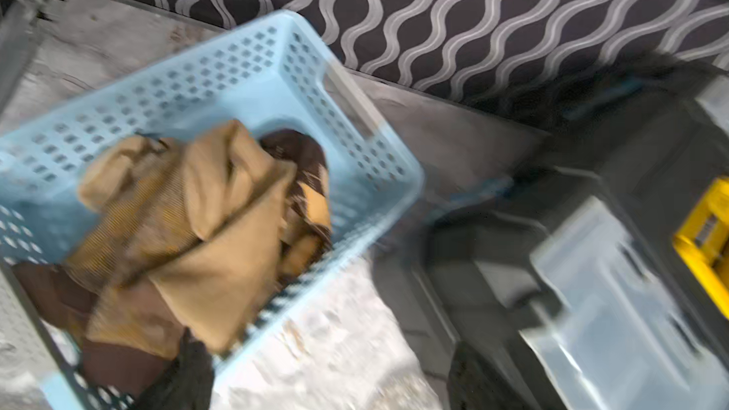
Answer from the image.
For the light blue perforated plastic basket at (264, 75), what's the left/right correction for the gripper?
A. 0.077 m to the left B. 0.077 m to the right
A.
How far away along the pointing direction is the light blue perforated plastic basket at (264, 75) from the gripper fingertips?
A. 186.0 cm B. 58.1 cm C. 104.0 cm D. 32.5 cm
D.
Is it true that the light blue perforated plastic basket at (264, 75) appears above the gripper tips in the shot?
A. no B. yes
B.
